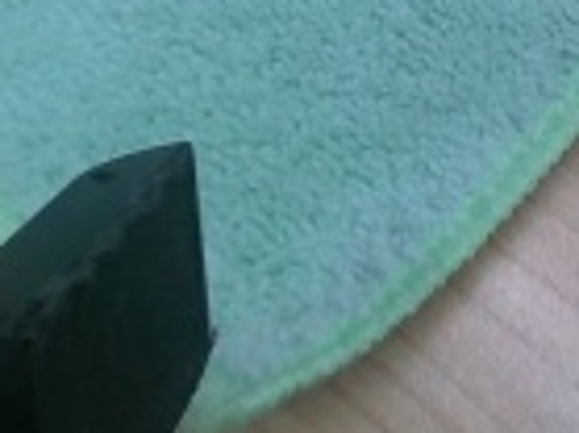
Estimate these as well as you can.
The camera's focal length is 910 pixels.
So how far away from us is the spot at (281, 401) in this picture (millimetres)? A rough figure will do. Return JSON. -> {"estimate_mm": 125}
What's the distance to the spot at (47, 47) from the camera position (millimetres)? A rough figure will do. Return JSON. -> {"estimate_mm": 152}
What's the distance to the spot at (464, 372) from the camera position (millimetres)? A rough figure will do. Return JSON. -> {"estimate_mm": 122}
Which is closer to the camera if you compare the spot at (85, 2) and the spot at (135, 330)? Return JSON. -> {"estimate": "spot at (135, 330)"}
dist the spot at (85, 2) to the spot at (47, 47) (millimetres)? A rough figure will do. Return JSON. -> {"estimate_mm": 10}
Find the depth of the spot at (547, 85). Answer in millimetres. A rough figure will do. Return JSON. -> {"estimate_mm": 136}
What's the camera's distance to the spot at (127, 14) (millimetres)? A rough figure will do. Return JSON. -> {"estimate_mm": 152}
